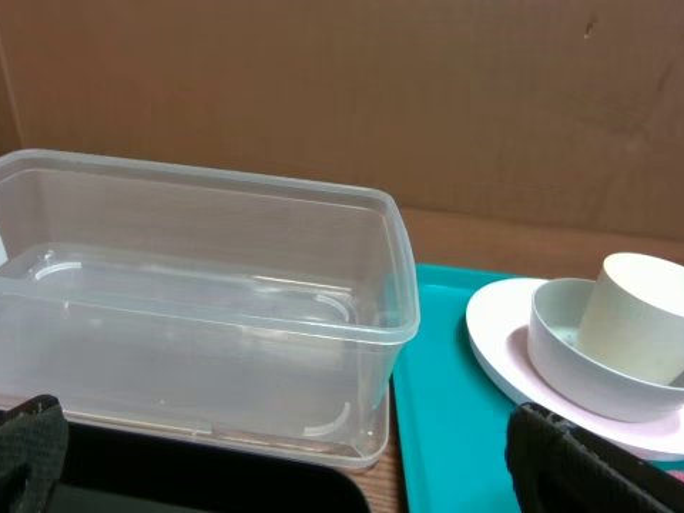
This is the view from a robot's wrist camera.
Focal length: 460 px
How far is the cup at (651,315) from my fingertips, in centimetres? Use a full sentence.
The cup at (651,315) is located 29.0 centimetres from the end effector's fingertips.

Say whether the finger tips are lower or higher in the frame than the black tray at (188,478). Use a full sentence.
In the frame, the finger tips appear higher than the black tray at (188,478).

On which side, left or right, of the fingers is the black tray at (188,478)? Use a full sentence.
To grasp the black tray at (188,478), the jaws have to slide left.

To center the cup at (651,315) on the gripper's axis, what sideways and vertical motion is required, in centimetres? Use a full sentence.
In the gripper's frame, pointing the fingers straight at the cup at (651,315) calls for a shift of 22.3 centimetres to the right and 8.3 centimetres down.

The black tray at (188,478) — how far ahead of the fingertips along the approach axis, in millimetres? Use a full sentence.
Projected onto the approach axis, the distance from the fingertips to the black tray at (188,478) comes to 90 millimetres.

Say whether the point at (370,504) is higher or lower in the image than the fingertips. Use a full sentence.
The point at (370,504) is lower in the image.

